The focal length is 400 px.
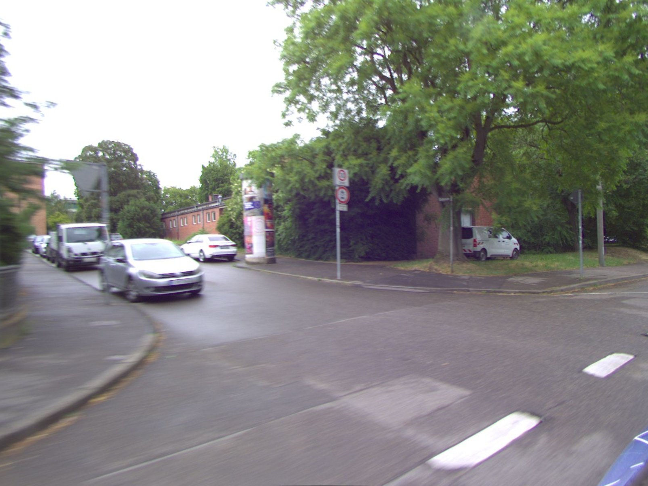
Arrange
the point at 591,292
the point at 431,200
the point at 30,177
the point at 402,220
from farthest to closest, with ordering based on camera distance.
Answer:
the point at 431,200
the point at 402,220
the point at 591,292
the point at 30,177

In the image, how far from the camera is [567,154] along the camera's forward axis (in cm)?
1833

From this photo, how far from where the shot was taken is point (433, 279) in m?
13.2

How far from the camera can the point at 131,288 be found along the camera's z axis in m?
9.83

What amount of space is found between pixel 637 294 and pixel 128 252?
14297 millimetres

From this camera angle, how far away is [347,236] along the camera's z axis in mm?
20143

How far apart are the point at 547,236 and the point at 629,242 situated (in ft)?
48.9

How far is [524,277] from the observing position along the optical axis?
13824 millimetres

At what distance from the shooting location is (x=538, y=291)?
12.0 m

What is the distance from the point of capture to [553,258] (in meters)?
22.0

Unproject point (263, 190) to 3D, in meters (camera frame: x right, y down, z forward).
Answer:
(-2.82, -2.34, 18.56)

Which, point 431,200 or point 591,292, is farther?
point 431,200

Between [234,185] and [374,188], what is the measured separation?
11.0m

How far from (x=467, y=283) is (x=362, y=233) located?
8150 mm

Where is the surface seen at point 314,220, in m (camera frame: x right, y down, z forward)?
(-0.49, -1.08, 20.31)

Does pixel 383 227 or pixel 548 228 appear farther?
pixel 548 228

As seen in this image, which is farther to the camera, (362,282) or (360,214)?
(360,214)

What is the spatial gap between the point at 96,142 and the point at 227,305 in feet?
225

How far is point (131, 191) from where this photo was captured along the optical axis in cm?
6579

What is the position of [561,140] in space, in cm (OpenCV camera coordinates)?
(993, -413, 1677)

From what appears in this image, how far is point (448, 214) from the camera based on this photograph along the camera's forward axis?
15.1 meters

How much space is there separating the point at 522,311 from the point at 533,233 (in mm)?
22577

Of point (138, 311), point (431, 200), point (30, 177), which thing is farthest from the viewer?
point (431, 200)
